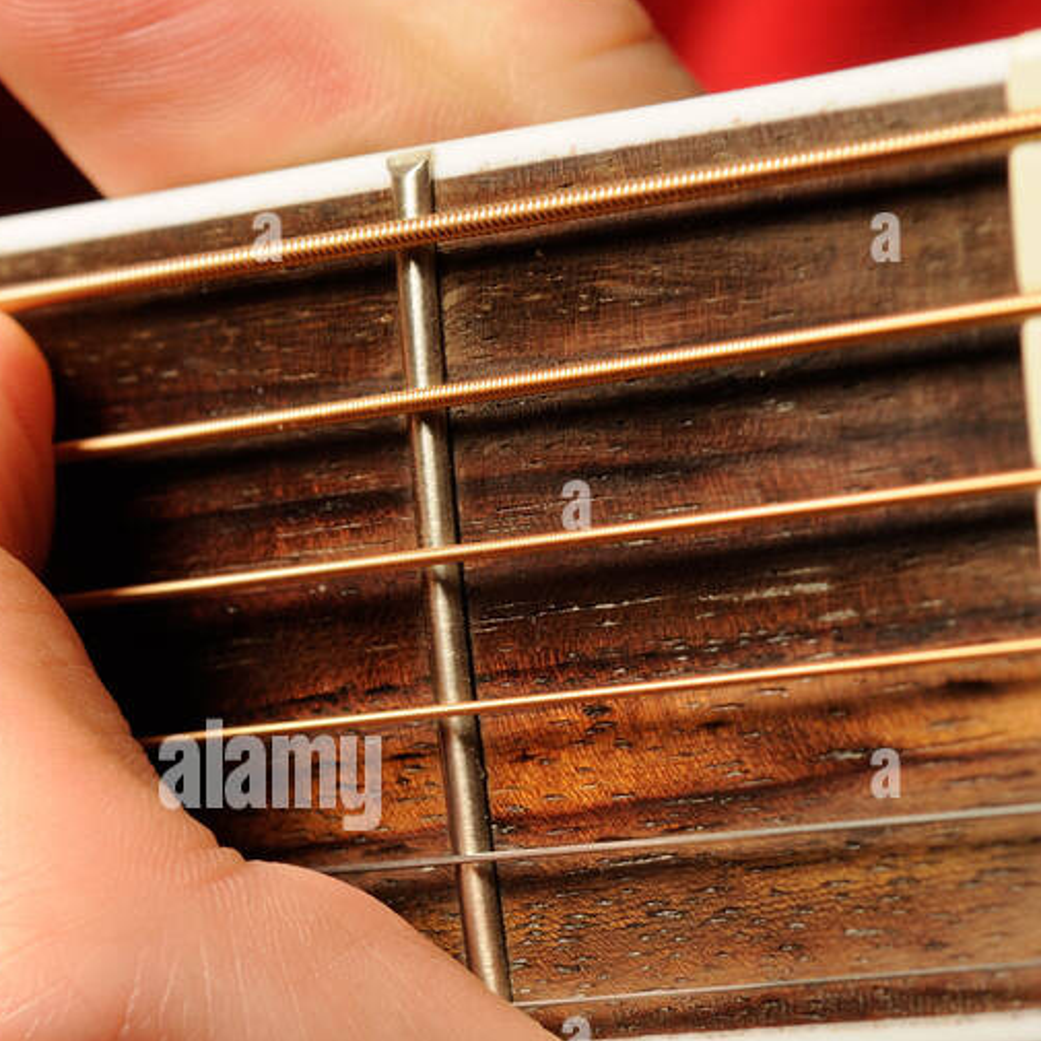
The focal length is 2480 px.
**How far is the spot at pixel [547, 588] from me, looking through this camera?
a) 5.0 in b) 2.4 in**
a) 5.0 in

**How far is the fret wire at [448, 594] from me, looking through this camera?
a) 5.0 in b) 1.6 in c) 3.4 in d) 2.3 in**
a) 5.0 in

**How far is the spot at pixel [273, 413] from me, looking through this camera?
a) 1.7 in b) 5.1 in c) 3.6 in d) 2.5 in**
b) 5.1 in

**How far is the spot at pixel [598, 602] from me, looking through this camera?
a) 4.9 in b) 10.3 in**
a) 4.9 in

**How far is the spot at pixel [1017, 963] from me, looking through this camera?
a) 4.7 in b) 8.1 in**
a) 4.7 in

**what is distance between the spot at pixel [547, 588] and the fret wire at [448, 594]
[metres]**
0.005 m

